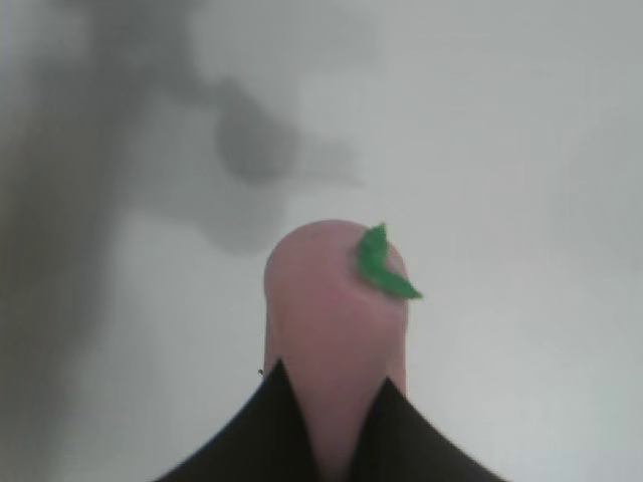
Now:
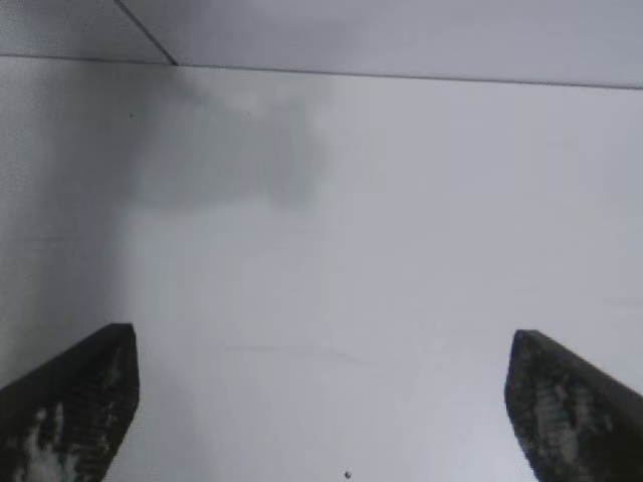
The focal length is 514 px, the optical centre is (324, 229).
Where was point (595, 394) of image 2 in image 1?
on the gripper
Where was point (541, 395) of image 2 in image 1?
on the gripper
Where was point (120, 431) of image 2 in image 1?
on the gripper
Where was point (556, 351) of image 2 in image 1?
on the gripper
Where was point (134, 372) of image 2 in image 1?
on the gripper
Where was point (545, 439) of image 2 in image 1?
on the gripper
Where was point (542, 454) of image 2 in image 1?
on the gripper
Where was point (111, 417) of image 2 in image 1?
on the gripper
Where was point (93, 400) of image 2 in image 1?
on the gripper
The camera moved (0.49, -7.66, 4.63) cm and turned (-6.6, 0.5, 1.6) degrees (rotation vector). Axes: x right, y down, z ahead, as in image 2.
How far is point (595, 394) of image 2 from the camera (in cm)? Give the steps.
Match in image 1: it moves with the camera, so can't triangulate
Depth: about 9.0 cm
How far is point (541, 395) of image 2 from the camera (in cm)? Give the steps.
Match in image 1: it moves with the camera, so can't triangulate
Depth: about 10.7 cm
